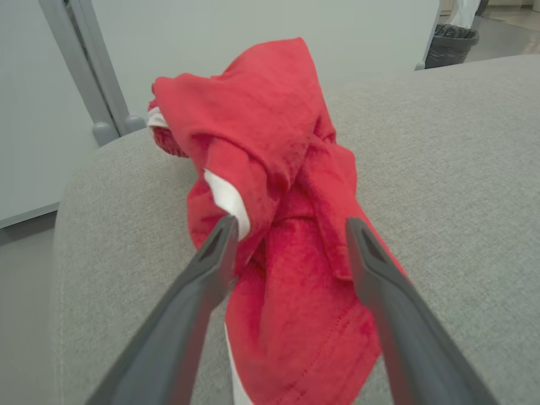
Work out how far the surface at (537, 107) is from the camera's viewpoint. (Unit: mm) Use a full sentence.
The surface at (537, 107) is at a depth of 343 mm.
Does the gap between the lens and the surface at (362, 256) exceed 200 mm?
No
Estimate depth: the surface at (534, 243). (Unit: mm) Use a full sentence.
From where the picture was taken, the surface at (534, 243) is about 179 mm away.
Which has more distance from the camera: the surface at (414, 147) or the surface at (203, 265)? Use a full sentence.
Of the surface at (203, 265) and the surface at (414, 147), the more distant from the viewpoint is the surface at (414, 147).
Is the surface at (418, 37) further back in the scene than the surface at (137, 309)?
Yes
